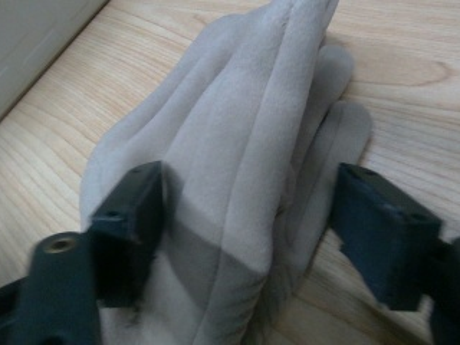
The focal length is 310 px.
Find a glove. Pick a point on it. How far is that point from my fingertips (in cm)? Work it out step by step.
Where the fingertips would meet: at (242, 190), depth ≈ 11.2 cm
Glove: at (250, 147), depth ≈ 7.8 cm
Forward = object depth − fingertip depth = 7.8 − 11.2 = -3.4 cm
Right of the fingertips ≈ -0.1 cm
Down from the fingertips ≈ -1.3 cm
Distance = √(forward² + right² + down²) = √((-3.4)² + (-0.1)² + (-1.3)²) = 3.6 cm
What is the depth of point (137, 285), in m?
0.07
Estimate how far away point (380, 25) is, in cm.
13.7
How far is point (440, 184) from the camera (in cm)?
10.0
